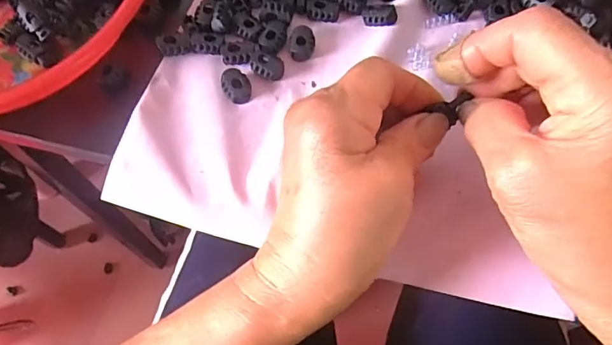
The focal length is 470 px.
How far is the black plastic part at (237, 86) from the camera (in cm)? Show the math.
Edges: (236, 68), (236, 104)
Real size ~ 2.2 cm
Size in pixels = 104 - 68 = 36 px
Depth = focal length * real size / size in pixels = 470 * 2.2 / 36 = 28.7 cm
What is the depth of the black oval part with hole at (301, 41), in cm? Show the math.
Edges: (301, 25), (301, 61)
Real size ~ 2.4 cm
Size in pixels = 61 - 25 = 36 px
Depth = focal length * real size / size in pixels = 470 * 2.4 / 36 = 31.3 cm
